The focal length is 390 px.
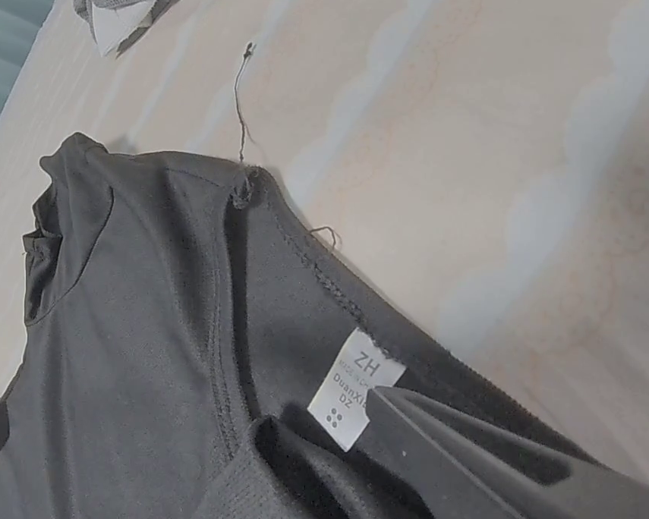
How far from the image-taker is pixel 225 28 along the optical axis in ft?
0.665

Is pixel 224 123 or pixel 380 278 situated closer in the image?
pixel 380 278

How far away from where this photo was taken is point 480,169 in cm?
11.6

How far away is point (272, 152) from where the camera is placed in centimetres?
16.3

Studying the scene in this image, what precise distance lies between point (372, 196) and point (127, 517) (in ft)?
0.591

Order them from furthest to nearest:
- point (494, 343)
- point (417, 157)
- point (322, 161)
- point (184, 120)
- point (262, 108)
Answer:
point (184, 120) → point (262, 108) → point (322, 161) → point (417, 157) → point (494, 343)

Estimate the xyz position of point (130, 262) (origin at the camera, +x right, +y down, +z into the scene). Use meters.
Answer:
(-0.105, 0.003, 0.200)

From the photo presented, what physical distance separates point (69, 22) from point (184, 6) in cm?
48.6

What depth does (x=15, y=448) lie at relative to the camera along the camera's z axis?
243mm

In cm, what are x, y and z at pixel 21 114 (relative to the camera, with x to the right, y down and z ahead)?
(-57.9, -28.3, 57.8)

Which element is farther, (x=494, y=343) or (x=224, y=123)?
(x=224, y=123)

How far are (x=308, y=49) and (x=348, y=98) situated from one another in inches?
1.50

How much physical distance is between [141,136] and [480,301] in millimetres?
222

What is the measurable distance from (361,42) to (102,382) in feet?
0.706

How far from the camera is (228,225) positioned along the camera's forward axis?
0.159 meters

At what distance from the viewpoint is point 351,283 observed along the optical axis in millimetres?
130

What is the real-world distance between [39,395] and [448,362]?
26.8 centimetres

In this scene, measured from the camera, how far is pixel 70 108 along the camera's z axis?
13.99 inches

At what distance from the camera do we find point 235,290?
0.154 metres

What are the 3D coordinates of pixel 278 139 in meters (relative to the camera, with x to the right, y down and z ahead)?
(-0.018, -0.050, 0.162)

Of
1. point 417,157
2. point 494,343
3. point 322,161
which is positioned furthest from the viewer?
point 322,161

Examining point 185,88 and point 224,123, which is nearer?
point 224,123

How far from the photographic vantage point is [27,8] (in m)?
0.915
